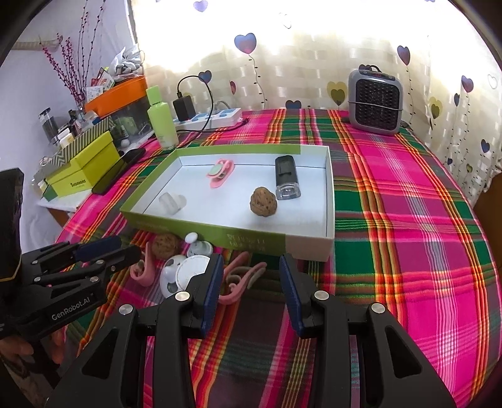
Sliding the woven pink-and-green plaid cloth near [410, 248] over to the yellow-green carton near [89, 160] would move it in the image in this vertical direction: up.
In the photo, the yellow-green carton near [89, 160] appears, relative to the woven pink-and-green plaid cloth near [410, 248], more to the left.
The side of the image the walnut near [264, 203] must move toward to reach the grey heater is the right.
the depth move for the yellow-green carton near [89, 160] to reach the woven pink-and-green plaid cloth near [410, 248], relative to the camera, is closer
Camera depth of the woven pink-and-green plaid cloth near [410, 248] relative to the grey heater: closer.
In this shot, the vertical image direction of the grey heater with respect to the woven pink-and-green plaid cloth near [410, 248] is up.
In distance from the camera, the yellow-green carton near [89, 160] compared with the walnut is farther.
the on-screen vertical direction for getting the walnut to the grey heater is up
